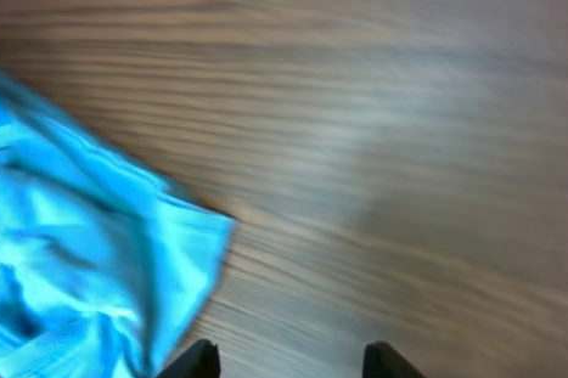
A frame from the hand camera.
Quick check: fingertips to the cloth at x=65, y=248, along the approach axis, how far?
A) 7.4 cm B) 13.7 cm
B
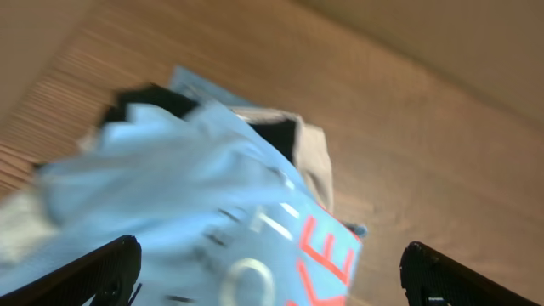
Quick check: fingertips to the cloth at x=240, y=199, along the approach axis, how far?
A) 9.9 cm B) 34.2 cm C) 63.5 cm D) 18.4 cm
A
